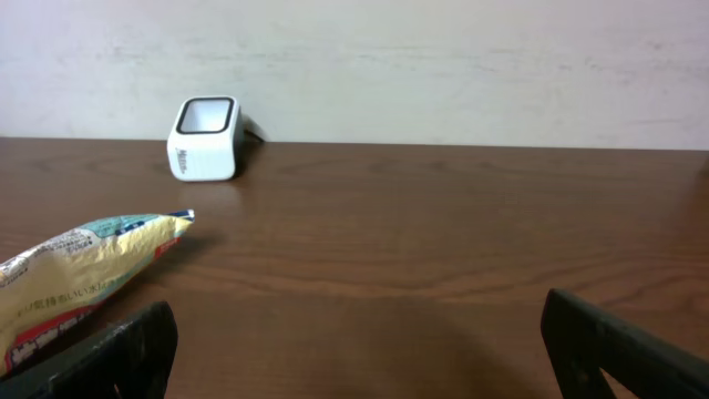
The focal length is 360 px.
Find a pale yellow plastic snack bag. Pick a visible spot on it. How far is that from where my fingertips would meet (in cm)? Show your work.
Where the fingertips would meet: at (350, 330), depth ≈ 9.5 cm
Pale yellow plastic snack bag: at (64, 275), depth ≈ 25.0 cm
Forward = object depth - fingertip depth = 25.0 - 9.5 = 15.5 cm
Right of the fingertips ≈ -20.1 cm
Down from the fingertips ≈ 1.9 cm
Straight-line distance = sqrt(forward^2 + right^2 + down^2) = sqrt(15.5^2 + (-20.1)^2 + 1.9^2) = 25.5 cm
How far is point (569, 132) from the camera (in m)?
0.574
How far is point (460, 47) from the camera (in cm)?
51.9
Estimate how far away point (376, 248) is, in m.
0.370
